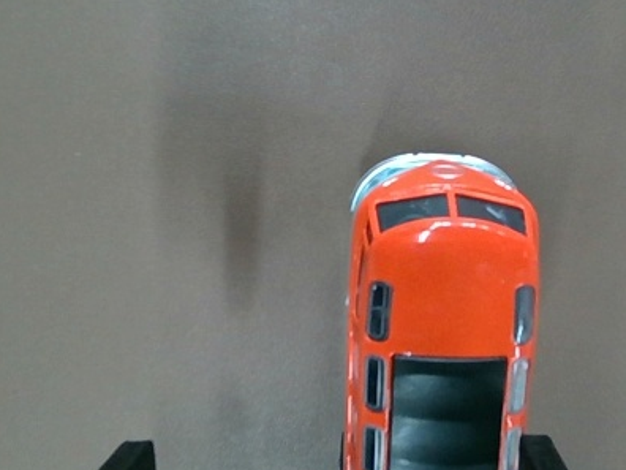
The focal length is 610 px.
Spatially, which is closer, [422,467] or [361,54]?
[422,467]

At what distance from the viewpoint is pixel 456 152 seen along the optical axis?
0.178 metres

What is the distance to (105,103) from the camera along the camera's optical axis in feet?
0.604

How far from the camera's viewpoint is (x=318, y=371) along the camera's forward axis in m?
0.196

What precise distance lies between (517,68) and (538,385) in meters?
0.099

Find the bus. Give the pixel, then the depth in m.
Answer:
(443,386), 0.139 m

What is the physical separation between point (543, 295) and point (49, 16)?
16.7 cm

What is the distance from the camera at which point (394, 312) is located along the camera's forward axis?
0.452ft

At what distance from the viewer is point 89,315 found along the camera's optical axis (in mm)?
198

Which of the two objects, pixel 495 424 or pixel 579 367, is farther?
pixel 579 367

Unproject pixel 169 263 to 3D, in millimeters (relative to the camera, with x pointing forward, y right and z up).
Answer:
(192, -43, -9)

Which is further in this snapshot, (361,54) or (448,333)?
(361,54)

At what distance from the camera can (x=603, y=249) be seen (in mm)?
180

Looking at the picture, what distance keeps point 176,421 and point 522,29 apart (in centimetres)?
16.1

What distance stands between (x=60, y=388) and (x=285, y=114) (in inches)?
4.42

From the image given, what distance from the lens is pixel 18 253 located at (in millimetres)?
196

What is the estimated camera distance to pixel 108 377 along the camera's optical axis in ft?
0.662

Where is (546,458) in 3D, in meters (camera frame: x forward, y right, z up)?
(0.132, 0.052, -0.050)
